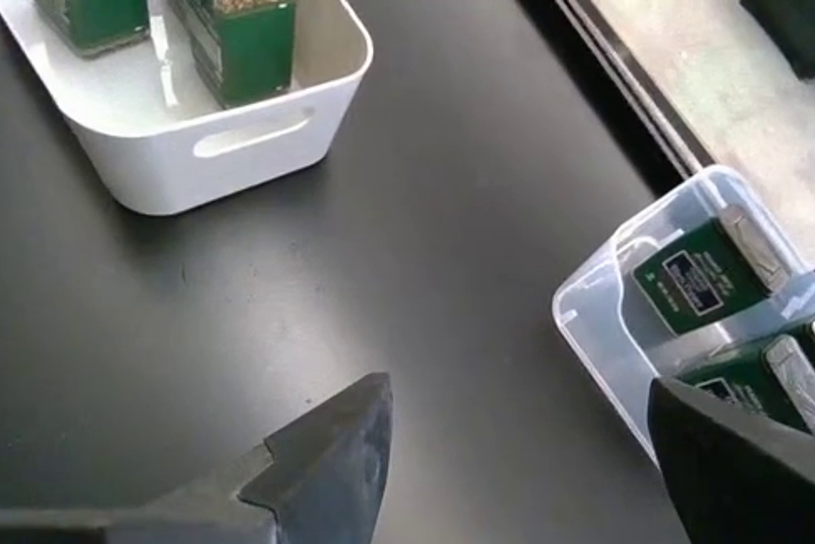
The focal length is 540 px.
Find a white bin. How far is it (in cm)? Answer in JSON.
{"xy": [178, 151], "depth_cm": 23.6}
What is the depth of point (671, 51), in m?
1.995
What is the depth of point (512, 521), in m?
0.301
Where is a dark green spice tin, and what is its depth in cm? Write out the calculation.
Location: (718, 270)
Endpoints: (658, 309), (766, 239)
Span in the image = √((766 − 658)² + (309 − 239)²) = 129 px
Real span ≈ 8.3 cm
Distance from the camera = focal length × real span ÷ span in the image = 540 × 8.3 ÷ 129 = 34.7 cm
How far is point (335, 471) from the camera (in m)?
0.075
